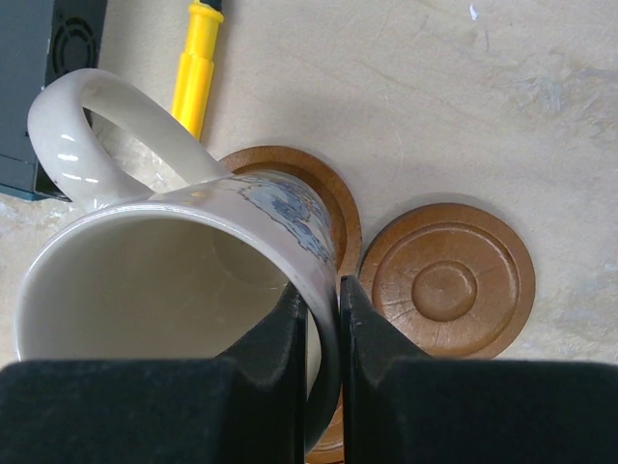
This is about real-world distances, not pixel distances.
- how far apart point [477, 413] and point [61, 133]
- Roughly 12.6 cm
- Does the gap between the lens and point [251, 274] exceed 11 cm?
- Yep
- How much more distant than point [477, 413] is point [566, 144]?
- Roughly 21.0 cm
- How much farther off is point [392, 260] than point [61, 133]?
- Roughly 13.7 cm
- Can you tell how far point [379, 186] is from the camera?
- Roughly 25.5 cm
